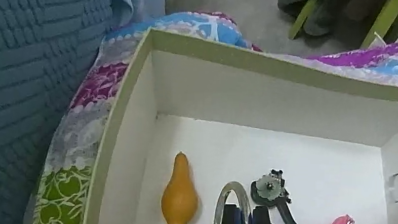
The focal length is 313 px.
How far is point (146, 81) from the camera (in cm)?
22.3
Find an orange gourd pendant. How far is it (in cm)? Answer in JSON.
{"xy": [178, 206], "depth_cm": 23.2}
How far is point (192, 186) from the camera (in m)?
0.25
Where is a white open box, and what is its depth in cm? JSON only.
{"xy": [292, 91], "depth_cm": 23.5}
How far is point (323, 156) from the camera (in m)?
0.30
